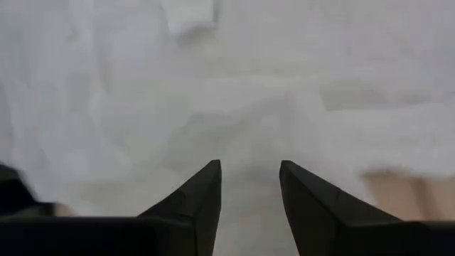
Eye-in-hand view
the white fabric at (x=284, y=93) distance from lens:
20 centimeters
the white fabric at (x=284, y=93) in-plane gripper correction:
right 4 centimeters / up 1 centimeter
